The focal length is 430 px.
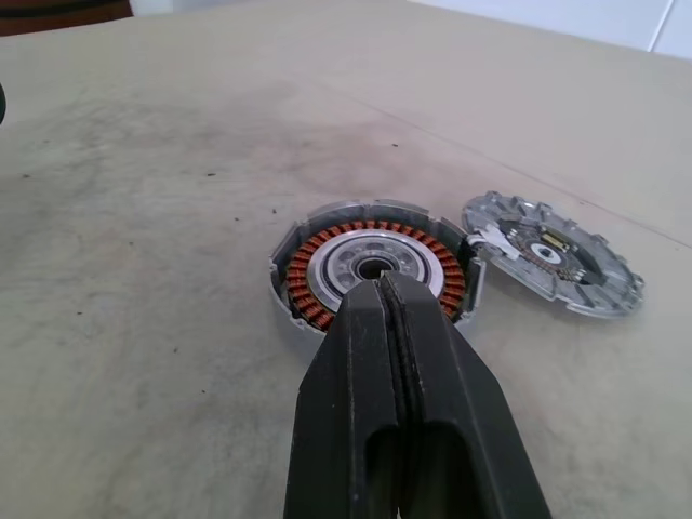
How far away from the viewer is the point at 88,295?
0.679ft

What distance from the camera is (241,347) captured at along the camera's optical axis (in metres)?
0.182

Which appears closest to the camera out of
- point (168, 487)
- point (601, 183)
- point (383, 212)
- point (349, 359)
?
point (349, 359)

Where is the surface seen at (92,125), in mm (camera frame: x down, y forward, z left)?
(-107, 341, 201)

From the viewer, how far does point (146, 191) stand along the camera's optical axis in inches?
10.65

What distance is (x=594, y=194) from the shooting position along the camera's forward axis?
25.3 cm

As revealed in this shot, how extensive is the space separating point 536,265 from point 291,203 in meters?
0.140

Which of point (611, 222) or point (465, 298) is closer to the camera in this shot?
point (465, 298)

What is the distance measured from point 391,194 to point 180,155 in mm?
155

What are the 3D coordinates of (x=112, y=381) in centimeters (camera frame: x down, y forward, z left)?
(4.9, 17.1, 9.2)

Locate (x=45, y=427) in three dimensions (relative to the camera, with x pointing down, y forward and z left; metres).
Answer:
(0.063, 0.157, 0.110)

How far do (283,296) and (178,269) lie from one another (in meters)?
0.064

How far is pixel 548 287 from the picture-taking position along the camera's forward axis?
0.593ft

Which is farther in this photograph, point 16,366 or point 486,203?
point 486,203

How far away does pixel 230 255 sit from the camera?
0.226m

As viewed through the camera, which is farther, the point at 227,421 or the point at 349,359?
the point at 227,421

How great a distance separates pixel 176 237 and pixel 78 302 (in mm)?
59

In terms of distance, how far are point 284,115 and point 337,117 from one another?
44 mm

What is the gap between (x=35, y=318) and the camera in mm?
197

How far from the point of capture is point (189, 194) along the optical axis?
0.878 ft

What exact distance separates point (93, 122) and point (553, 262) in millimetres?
354

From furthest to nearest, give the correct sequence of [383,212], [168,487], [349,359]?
[383,212]
[168,487]
[349,359]

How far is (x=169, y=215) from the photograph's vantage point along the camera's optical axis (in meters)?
0.252
